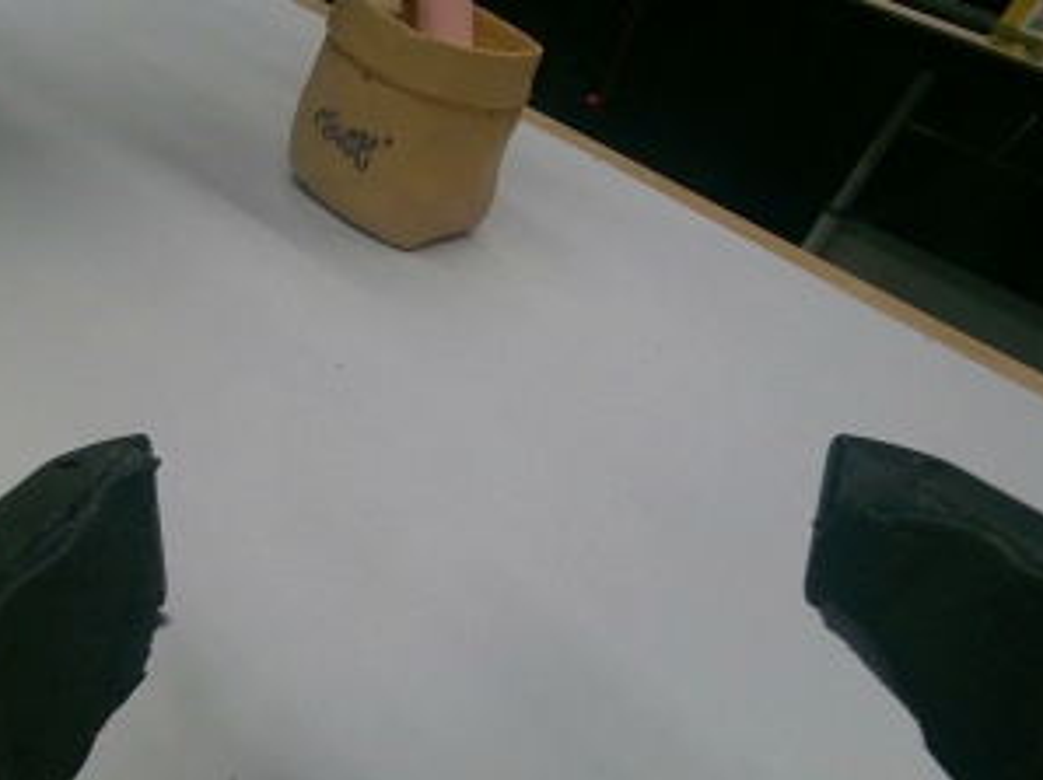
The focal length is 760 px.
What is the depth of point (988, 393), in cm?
33.8
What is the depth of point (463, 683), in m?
0.157
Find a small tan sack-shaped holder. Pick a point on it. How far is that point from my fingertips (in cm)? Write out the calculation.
Where the fingertips would meet: pixel (482, 463), depth ≈ 11.2 cm
Small tan sack-shaped holder: pixel (411, 99), depth ≈ 26.0 cm
Forward = object depth - fingertip depth = 26.0 - 11.2 = 14.8 cm
Right of the fingertips ≈ -1.2 cm
Down from the fingertips ≈ -11.6 cm
Distance = sqrt(forward^2 + right^2 + down^2) = sqrt(14.8^2 + (-1.2)^2 + (-11.6)^2) = 18.8 cm
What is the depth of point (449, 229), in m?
0.299
